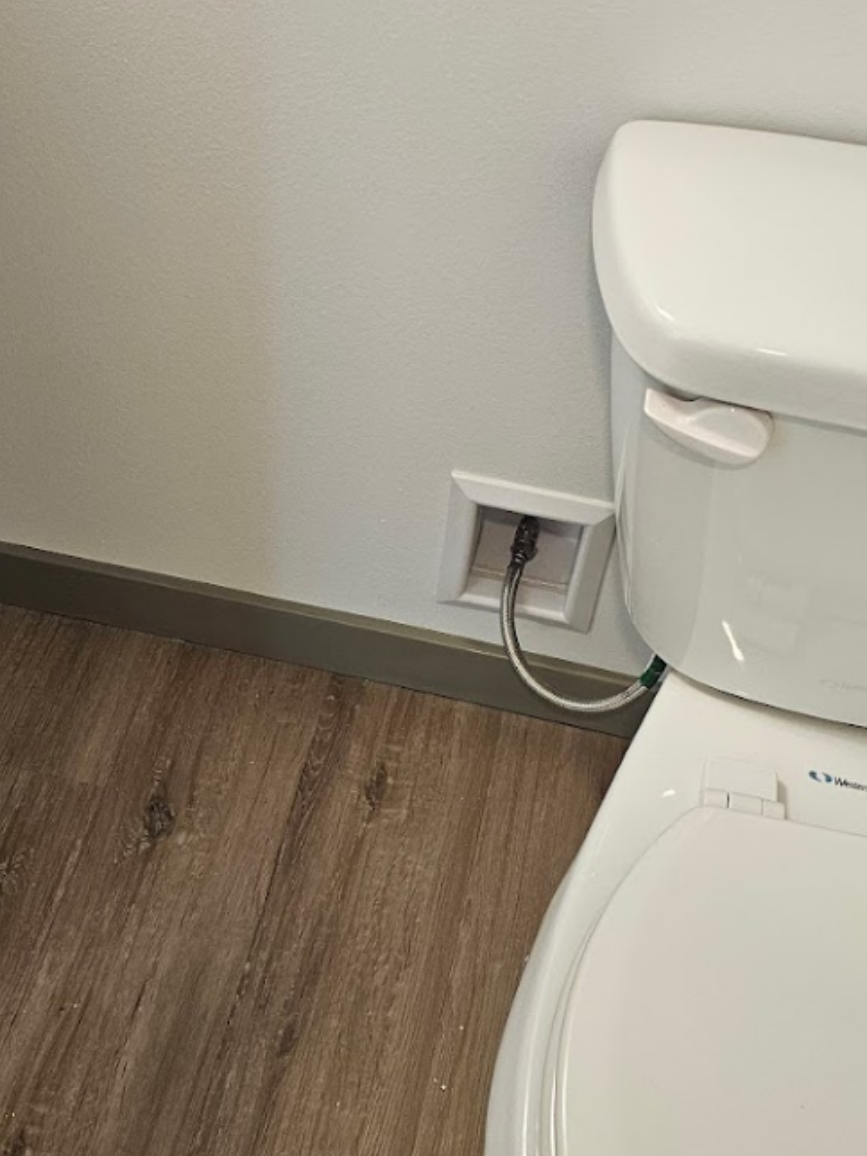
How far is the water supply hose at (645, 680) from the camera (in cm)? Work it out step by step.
Opposite edges: (514, 529), (656, 691)
Physical size ≈ 18.0 cm
Size in pixels = √((656 − 514)² + (691 − 529)²) = 215 px
Focal length ≈ 1540 px
Distance = focal length × physical size ÷ size in pixels = 1540 × 18.0 ÷ 215 = 128.9 cm
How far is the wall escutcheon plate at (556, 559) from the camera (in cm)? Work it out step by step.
Opposite edges: (445, 536), (606, 569)
Physical size ≈ 13.9 cm
Size in pixels = √((606 − 445)² + (569 − 536)²) = 164 px
Distance = focal length × physical size ÷ size in pixels = 1540 × 13.9 ÷ 164 = 130.5 cm
